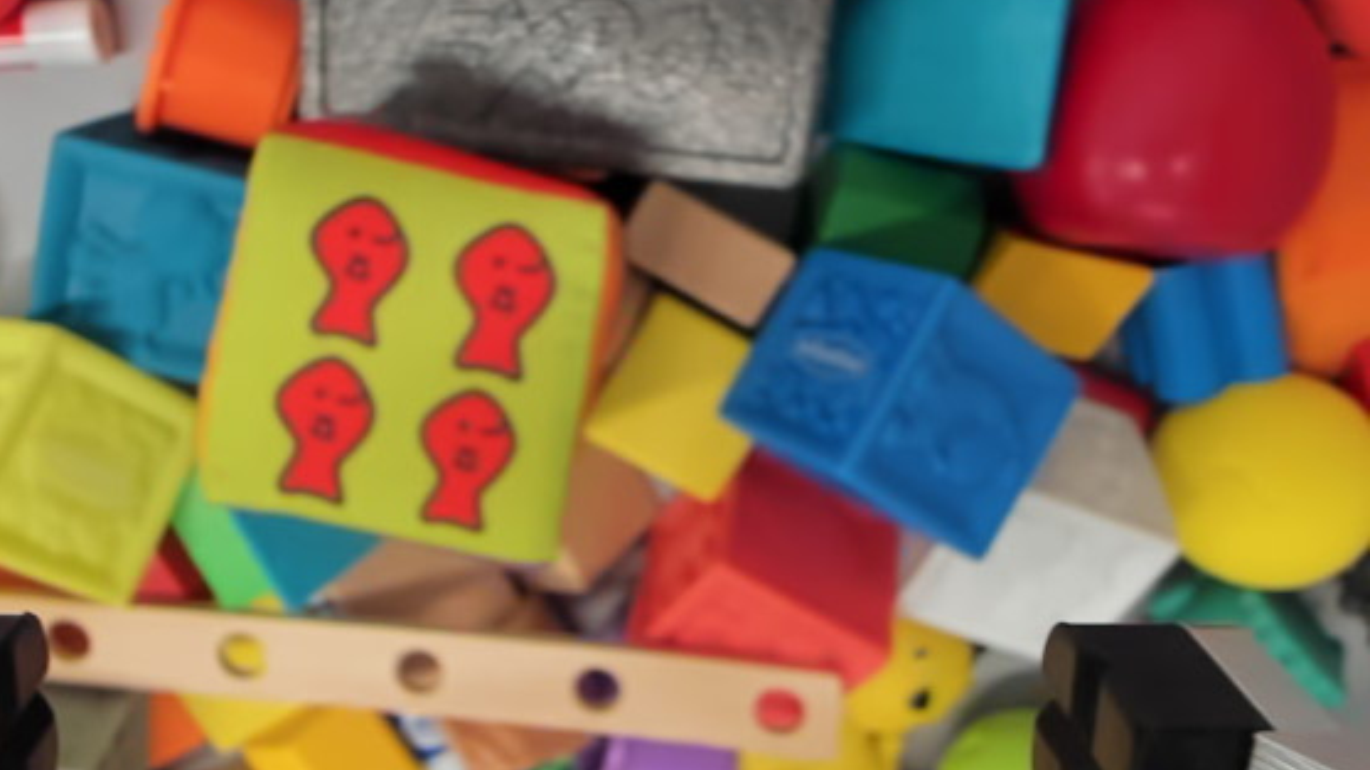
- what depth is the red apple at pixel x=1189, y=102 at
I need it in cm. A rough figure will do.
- 29 cm
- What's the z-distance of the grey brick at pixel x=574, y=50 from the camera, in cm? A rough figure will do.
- 30 cm
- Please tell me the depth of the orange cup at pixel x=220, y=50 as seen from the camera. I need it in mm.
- 309 mm
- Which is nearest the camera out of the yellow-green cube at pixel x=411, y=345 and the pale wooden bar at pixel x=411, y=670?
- The yellow-green cube
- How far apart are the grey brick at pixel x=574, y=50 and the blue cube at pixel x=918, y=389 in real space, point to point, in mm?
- 113 mm
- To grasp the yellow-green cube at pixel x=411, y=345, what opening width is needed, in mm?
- 76 mm
